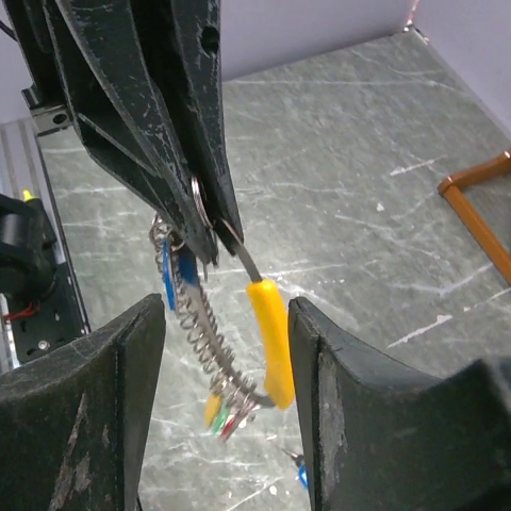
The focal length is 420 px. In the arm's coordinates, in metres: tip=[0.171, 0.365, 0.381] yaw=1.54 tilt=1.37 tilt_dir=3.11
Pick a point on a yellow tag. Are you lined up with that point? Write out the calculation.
Yellow tag: at (263, 293)
Where the gripper would land, going straight down: (235, 418)
Offset right in the picture ~ 0.012 m
Offset up in the picture ~ 0.008 m
Picture right, in the arm's axes = (cos(yaw), sin(yaw)) = (cos(1.54), sin(1.54)) = (0.031, 1.000)
Picture up, in the arm's axes = (-sin(yaw), cos(yaw)) = (-1.000, 0.031)
Move = offset right * picture right + offset up * picture up = 0.012 * (0.031, 1.000) + 0.008 * (-1.000, 0.031) = (-0.008, 0.012) m
Goal = tip + move = (0.171, 0.365) + (-0.008, 0.012) = (0.163, 0.377) m
Length of the move = sqrt((-0.008)**2 + 0.012**2) = 0.014 m
Lined up (within 0.02 m)? 0.014 < 0.02, so yes
